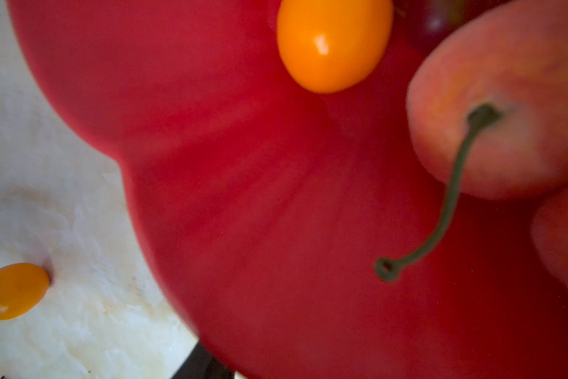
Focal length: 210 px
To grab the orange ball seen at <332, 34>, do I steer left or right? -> right
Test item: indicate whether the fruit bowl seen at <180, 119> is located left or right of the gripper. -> left
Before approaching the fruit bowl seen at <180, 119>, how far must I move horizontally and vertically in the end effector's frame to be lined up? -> left: 3.0 centimetres; up: 7.3 centimetres
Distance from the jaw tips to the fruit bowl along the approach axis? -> 0.7 centimetres
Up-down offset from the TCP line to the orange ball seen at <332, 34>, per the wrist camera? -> up: 9.4 centimetres
